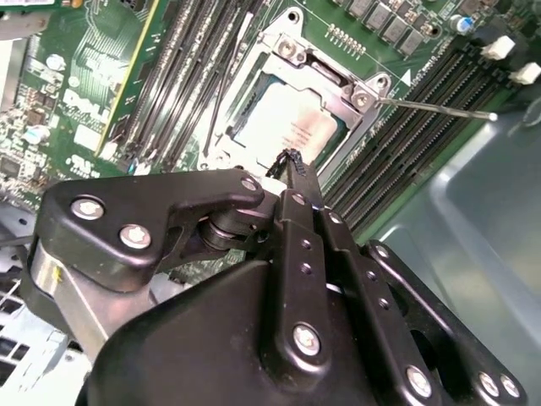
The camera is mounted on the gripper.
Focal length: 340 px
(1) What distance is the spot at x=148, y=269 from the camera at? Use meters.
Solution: roughly 0.071 meters
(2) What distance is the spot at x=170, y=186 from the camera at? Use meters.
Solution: roughly 0.095 meters
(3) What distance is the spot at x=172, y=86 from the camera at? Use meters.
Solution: roughly 0.176 meters
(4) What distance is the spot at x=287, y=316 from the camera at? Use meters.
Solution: roughly 0.067 meters
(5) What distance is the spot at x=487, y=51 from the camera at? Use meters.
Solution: roughly 0.154 meters
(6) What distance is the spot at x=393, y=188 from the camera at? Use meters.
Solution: roughly 0.206 meters
